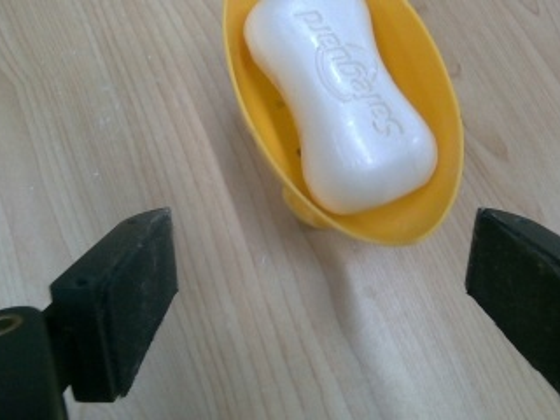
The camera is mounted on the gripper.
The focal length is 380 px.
**What distance separates the point at (553,217) from the camera? Answer in millimetres. Roughly is fine.**
182 millimeters.

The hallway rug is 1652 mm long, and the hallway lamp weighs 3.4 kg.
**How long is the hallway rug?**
The hallway rug is 1652 mm long.

**So how far is the white soap bar at pixel (340,104) from the point at (553,217)? Answer in millimetres. Roughly is fine.**
132 millimeters.

**Let me know the depth of the orange-yellow soap dish at pixel (426,105). Answer in millimetres. Roughly is fine.**
139 millimeters.

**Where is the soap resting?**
The soap is resting in a yellow dish.

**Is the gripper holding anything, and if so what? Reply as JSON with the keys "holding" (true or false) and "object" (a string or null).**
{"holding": false, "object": null}

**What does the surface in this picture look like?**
Light wood grain

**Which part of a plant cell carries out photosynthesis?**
The chloroplast

**Which lies at the greater depth: the point at (399,324) or the white soap bar at pixel (340,104)?**
The point at (399,324).

